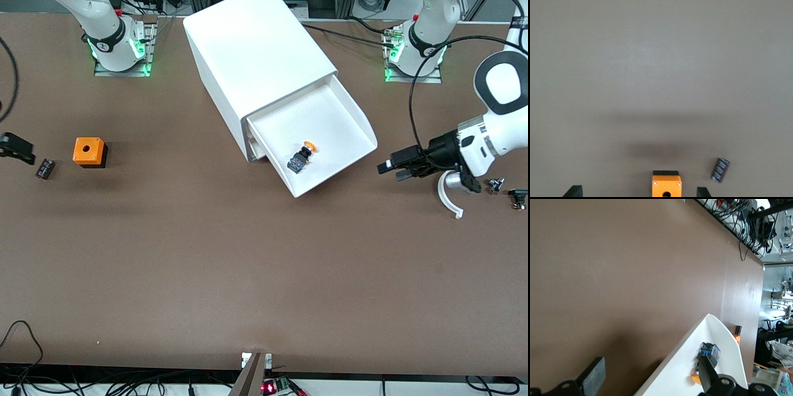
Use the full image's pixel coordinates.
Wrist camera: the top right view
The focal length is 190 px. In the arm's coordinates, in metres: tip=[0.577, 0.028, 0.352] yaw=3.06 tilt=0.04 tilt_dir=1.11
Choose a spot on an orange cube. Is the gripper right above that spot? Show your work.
Orange cube: pixel (666, 191)
Spot straight below the gripper: (650, 123)
Gap right in the image ≈ 0.038 m
Gap up in the image ≈ -0.161 m
Image right, in the arm's axes = (cos(yaw), sin(yaw)) = (cos(3.06), sin(3.06)) = (-0.997, 0.082)
Image up, in the arm's axes = (-sin(yaw), cos(yaw)) = (-0.082, -0.997)
Move = gap right × image right + gap up × image up = 0.038 × (-0.997, 0.082) + (-0.161) × (-0.082, -0.997) = (-0.025, 0.164) m
New position = tip + move = (0.577, 0.028) + (-0.025, 0.164) = (0.552, 0.192) m
Distance to move = √((-0.025)² + 0.164²) = 0.166 m
Lined up (within 0.02 m)? 0.166 ≥ 0.02, so no
